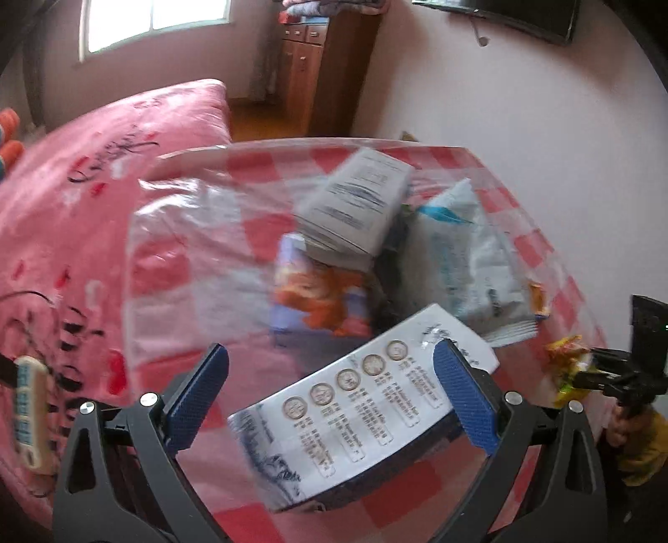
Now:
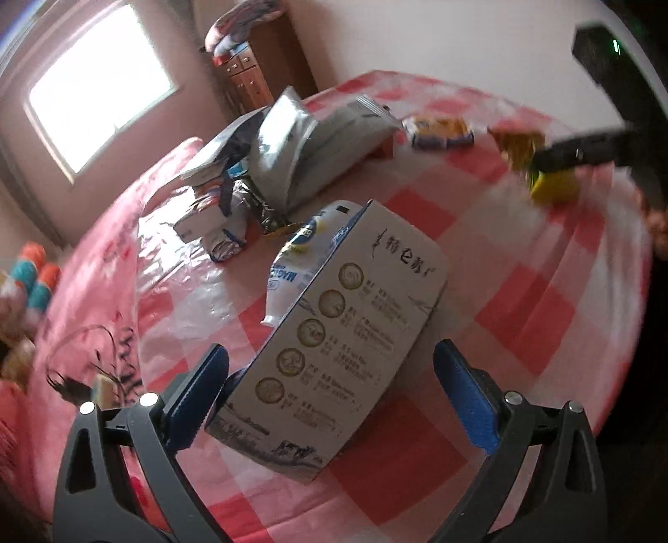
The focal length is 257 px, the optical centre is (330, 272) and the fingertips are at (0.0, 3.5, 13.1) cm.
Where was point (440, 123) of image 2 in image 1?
[532, 290]
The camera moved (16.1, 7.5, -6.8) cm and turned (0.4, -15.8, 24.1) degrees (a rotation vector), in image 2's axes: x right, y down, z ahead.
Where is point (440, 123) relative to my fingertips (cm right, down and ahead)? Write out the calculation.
Same point in image 1: (532, 290)
Lens distortion: too large to triangulate
Estimated depth ≈ 23.4 cm
Right of the camera ≈ 12.4 cm
Down from the camera ≈ -16.7 cm
From the fingertips = (right, down, depth) - fingertips = (12.4, -16.7, 23.4) - (0.0, 3.5, 13.1) = (12.4, -20.2, 10.3) cm
Would the fingertips close on that exact spot? no
